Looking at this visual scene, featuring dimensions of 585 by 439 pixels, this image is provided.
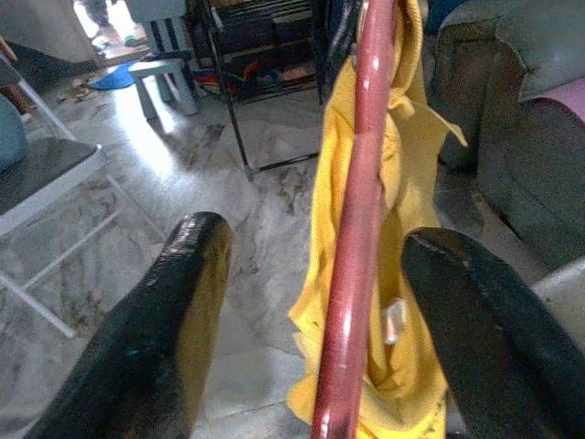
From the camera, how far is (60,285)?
123.3 cm

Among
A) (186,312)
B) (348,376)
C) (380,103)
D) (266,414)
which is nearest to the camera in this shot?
(186,312)

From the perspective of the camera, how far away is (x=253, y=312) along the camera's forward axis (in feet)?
3.363

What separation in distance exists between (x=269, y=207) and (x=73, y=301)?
69.6cm

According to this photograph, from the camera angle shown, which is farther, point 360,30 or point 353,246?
point 360,30

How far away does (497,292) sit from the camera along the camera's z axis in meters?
0.066

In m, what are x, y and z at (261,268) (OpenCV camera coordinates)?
(-0.097, 0.147, 1.119)

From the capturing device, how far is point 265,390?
0.884 meters

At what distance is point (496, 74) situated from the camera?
0.959 meters

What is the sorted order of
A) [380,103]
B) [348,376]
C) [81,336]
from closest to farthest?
[348,376], [380,103], [81,336]

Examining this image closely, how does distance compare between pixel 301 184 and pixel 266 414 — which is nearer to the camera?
pixel 266 414

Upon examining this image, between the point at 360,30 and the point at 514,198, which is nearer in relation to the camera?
the point at 360,30

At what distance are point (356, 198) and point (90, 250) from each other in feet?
4.721

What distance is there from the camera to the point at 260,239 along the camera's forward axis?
1210 mm

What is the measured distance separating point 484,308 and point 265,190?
4.405 ft

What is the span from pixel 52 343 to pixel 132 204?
472mm

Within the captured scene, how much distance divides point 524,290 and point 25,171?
1173mm

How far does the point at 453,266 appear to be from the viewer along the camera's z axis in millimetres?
77

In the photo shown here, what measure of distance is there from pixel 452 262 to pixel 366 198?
0.132 feet

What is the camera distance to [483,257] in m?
0.075

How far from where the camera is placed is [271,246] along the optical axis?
3.863 ft

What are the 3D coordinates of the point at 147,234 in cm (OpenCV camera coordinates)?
(-52.9, 5.4, 134.2)

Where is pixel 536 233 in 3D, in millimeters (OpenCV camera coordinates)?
(632, 36, 964)
